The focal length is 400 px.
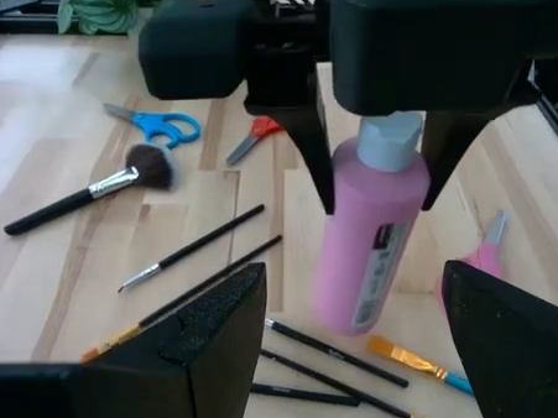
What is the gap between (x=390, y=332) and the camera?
295mm

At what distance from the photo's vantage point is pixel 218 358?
0.070 metres

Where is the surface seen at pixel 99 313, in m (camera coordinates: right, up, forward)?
(-0.134, -0.079, 0.317)

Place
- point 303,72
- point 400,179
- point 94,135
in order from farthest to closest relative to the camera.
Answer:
point 94,135, point 400,179, point 303,72

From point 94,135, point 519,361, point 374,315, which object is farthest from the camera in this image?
point 94,135

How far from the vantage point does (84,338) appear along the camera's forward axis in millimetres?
305

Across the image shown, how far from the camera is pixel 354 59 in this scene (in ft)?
0.327

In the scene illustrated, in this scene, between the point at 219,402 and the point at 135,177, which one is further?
the point at 135,177

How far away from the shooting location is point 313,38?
6.18 inches

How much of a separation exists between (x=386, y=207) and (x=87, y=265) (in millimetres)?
269

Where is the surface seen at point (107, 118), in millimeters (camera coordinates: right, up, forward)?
(-194, 103, 476)

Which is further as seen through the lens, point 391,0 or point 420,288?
point 420,288

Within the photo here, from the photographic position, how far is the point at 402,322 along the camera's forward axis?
0.299 meters

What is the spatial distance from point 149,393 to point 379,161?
5.78 inches

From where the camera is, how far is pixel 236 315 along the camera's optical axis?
0.259ft

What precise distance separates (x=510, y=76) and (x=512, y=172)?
0.355 meters

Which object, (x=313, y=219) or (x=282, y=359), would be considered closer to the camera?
(x=282, y=359)

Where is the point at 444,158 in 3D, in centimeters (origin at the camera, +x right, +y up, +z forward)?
(7.8, 2.4, 18.2)

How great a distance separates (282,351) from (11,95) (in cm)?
45.4

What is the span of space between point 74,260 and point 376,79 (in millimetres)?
325

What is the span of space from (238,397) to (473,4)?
99 mm

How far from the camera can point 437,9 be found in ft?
0.286

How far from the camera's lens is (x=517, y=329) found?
68 millimetres
